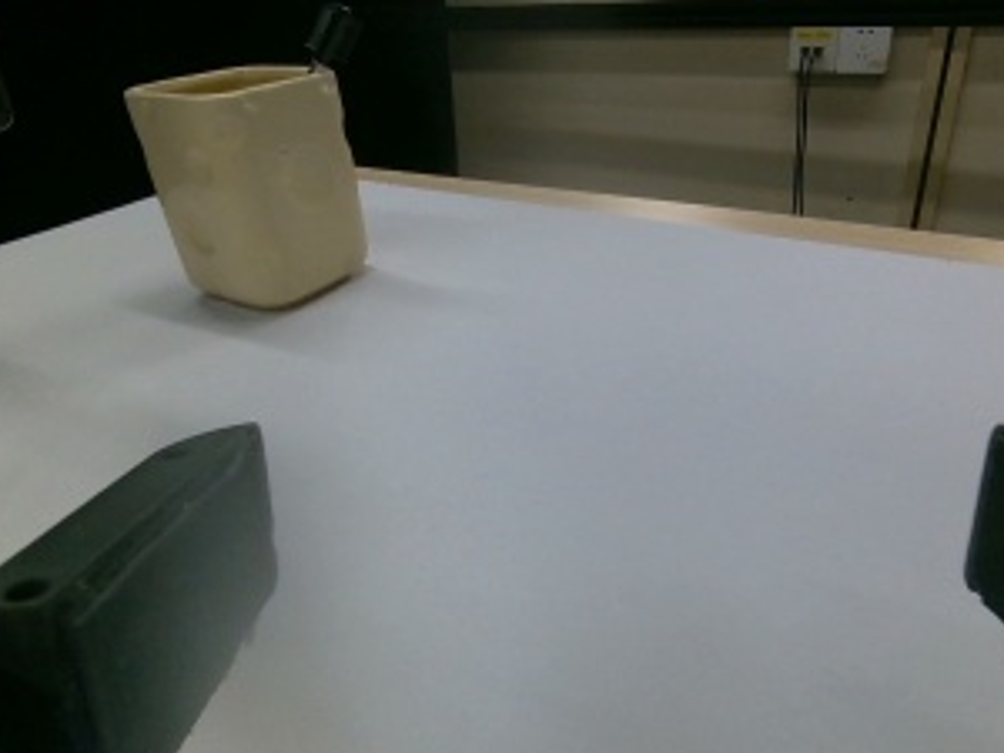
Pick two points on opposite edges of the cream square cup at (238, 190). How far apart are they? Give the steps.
Physical size ≈ 9.7 cm
Endpoints: (162, 207), (352, 166)
Size in pixels = √((352 − 162)² + (207 − 166)²) = 194 px
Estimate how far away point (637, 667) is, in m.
0.18
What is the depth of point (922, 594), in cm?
19.3
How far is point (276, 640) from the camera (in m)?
0.20
